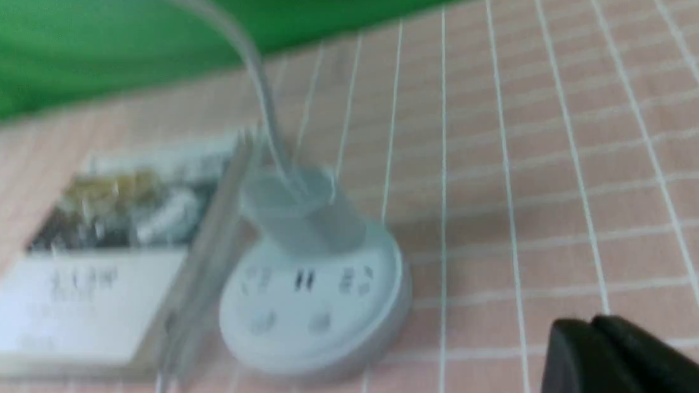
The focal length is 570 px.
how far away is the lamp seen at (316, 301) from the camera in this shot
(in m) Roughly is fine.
0.37m.
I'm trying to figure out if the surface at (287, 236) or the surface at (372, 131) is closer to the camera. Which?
The surface at (287, 236).
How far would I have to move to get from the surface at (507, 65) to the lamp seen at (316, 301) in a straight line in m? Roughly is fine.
0.28m.
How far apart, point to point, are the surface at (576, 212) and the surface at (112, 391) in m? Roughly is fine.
0.35m.
